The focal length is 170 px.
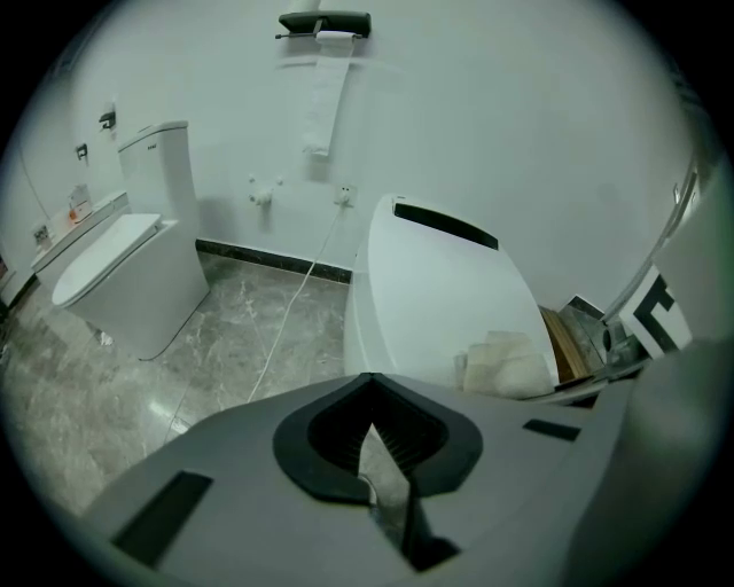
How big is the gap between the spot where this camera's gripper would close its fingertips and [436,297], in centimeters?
15.6

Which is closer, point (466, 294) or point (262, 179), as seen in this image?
point (466, 294)

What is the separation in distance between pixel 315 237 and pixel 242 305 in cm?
45.5

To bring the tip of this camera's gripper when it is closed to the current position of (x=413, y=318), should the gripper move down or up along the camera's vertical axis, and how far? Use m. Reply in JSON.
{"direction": "up", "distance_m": 0.022}

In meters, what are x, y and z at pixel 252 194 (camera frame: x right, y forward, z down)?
(-0.452, 0.551, -0.384)

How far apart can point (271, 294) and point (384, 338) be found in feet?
2.474

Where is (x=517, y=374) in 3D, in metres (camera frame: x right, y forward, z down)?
(0.131, 0.115, 0.072)

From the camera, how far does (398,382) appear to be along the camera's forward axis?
96 mm

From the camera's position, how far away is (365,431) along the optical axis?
0.095m

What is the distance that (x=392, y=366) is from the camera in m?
0.163

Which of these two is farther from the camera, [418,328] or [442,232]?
[442,232]

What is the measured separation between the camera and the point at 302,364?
1.890 ft

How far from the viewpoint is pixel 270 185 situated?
0.599m

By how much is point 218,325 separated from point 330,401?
2.620ft

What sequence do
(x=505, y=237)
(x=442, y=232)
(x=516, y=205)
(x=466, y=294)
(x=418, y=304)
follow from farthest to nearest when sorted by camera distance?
(x=505, y=237) → (x=516, y=205) → (x=442, y=232) → (x=466, y=294) → (x=418, y=304)

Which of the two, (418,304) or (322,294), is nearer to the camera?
(418,304)

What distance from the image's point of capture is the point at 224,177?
1.855 ft

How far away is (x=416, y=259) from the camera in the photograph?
27.5 cm

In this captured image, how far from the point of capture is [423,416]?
63 mm

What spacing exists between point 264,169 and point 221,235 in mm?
498

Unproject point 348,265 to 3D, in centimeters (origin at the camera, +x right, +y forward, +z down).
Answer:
(-10.0, 84.1, -13.2)

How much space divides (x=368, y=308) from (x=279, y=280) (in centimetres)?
77.4

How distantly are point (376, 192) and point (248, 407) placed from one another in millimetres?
690

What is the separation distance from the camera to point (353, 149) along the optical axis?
1.642ft

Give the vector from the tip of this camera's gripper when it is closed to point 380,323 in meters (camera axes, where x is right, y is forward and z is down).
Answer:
(0.005, 0.079, -0.018)

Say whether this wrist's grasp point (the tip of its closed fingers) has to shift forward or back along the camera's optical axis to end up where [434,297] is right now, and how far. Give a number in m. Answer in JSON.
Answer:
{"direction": "forward", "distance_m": 0.120}

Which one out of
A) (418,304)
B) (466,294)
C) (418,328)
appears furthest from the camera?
(466,294)
